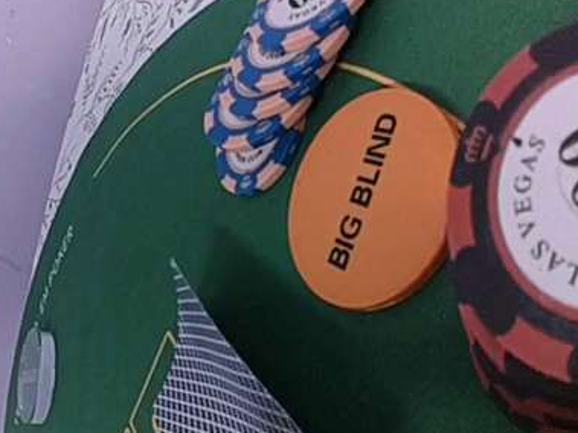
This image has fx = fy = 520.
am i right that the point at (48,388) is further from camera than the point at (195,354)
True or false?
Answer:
true
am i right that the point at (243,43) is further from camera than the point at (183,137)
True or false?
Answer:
false
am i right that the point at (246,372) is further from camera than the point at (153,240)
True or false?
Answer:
false
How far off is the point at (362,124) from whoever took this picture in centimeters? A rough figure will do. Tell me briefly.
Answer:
12 cm or so.
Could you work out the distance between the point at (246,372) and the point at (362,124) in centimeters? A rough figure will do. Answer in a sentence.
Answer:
I'd say 6 cm.
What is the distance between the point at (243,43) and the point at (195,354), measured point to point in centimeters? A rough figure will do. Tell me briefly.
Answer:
Just about 9 cm.
